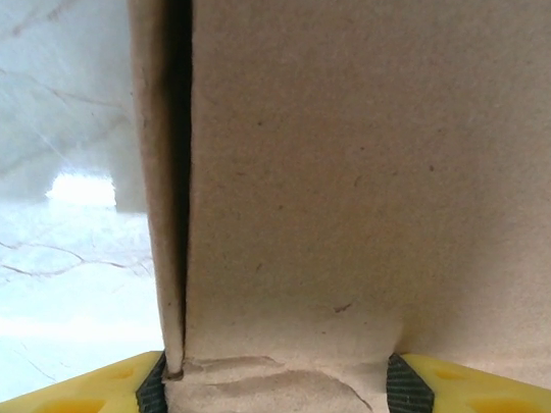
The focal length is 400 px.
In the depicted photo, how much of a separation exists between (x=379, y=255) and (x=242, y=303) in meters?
0.032

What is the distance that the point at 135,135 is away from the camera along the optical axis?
4.10 inches

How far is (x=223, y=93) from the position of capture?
7.0 cm

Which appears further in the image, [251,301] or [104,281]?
[104,281]

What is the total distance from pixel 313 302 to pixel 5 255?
0.294 feet

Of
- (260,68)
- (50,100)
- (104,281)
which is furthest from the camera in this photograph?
(104,281)

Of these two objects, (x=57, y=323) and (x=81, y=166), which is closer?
(x=81, y=166)

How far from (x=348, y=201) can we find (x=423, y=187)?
1.7 centimetres

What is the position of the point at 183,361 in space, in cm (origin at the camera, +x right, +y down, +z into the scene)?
(-2.1, 3.5, 8.8)

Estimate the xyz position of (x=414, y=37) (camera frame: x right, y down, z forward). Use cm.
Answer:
(2.5, -3.0, 7.2)

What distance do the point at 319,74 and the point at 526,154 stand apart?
0.164 feet

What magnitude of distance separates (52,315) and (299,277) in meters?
0.089

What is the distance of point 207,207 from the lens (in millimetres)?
77

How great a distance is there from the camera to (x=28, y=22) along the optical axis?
0.290 feet

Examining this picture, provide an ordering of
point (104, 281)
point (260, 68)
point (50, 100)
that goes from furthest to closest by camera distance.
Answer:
point (104, 281), point (50, 100), point (260, 68)

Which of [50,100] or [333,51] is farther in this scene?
[50,100]

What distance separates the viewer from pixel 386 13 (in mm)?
70

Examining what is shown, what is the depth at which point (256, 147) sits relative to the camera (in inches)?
2.96

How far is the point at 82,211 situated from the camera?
11.2 centimetres

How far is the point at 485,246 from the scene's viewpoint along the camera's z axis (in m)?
0.094

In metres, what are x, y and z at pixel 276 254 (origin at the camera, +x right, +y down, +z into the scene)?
(0.000, 0.010, 0.084)

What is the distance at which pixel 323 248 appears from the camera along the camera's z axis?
0.086m

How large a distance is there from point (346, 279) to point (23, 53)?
0.088 metres
